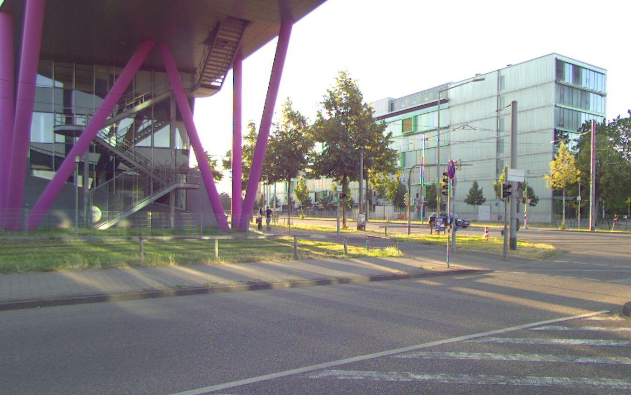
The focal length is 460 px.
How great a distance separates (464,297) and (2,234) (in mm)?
19799

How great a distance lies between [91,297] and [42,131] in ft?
114

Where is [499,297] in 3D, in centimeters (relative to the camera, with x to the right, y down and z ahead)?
(347, 182, 857)

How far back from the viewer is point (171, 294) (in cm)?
889

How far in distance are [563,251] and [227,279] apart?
50.7 feet

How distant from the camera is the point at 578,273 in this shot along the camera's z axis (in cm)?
1259

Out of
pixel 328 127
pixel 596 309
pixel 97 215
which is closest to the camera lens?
pixel 596 309

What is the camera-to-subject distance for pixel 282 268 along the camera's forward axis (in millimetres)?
11916

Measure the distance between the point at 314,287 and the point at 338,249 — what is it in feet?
25.8

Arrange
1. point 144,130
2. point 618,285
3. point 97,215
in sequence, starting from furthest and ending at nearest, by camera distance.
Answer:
point 144,130 → point 97,215 → point 618,285

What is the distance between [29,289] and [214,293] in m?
3.35

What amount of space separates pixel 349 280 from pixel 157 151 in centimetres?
2836

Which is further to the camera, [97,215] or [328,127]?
[328,127]

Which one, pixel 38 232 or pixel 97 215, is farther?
pixel 97 215

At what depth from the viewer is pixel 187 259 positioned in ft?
42.3

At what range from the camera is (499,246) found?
2047 centimetres

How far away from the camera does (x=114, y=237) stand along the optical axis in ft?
71.7

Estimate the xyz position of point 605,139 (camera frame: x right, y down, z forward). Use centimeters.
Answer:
(3876, -748, 6138)

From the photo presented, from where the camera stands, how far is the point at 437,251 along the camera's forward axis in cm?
1876

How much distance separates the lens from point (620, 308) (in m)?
7.41

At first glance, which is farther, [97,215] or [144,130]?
[144,130]

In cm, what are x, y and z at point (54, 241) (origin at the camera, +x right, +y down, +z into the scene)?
(-1126, 182, 1979)

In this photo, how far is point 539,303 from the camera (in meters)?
8.06
